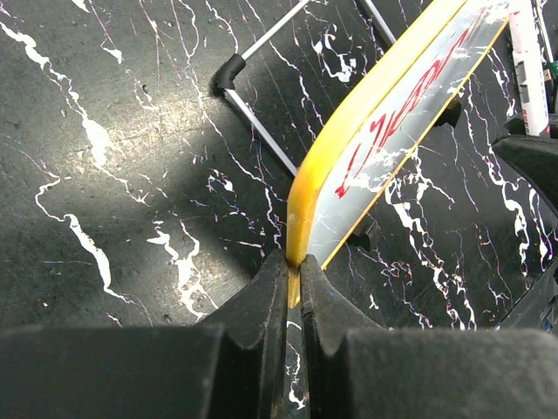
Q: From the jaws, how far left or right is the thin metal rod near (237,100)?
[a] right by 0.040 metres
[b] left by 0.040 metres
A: [b] left by 0.040 metres
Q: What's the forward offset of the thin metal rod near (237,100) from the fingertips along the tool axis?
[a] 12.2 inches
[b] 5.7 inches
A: [b] 5.7 inches
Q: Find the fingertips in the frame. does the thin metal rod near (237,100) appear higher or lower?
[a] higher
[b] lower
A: [a] higher
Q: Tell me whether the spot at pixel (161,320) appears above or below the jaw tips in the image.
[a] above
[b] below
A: [b] below
